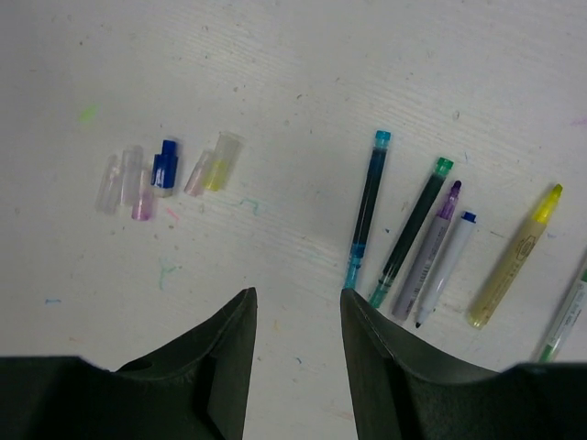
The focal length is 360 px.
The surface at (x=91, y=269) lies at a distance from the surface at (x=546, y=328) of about 343 mm.
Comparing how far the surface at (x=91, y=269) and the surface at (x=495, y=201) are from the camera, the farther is the surface at (x=91, y=269).
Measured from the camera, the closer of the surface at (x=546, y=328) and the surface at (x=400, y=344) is the surface at (x=400, y=344).
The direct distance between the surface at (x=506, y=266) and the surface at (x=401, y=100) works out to 127 mm.
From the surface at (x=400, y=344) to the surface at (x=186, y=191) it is 213 mm.
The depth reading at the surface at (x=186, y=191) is 262 mm.
